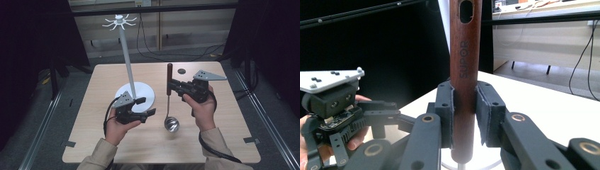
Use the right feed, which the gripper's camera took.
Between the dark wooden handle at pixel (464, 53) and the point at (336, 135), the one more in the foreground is the dark wooden handle at pixel (464, 53).
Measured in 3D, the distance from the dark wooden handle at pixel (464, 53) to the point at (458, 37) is 0.009 m.
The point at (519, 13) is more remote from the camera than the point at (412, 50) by 0.407 m.
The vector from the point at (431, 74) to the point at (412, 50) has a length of 0.242 m.
